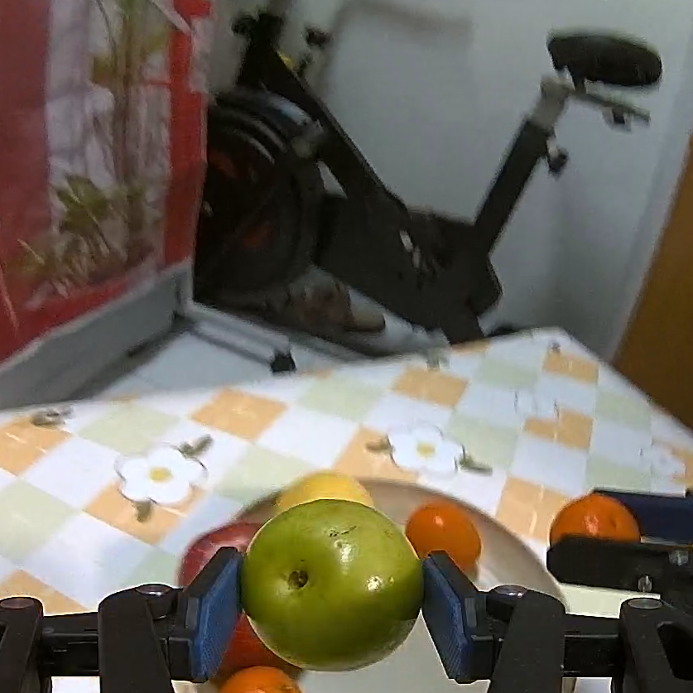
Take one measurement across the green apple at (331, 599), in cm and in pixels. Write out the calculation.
True span ≈ 4.0 cm
Opposite edges: (331, 499), (331, 671)
Span in pixels = 671 - 499 = 172 px
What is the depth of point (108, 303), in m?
1.101
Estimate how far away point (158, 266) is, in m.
1.191
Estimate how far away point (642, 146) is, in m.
1.098
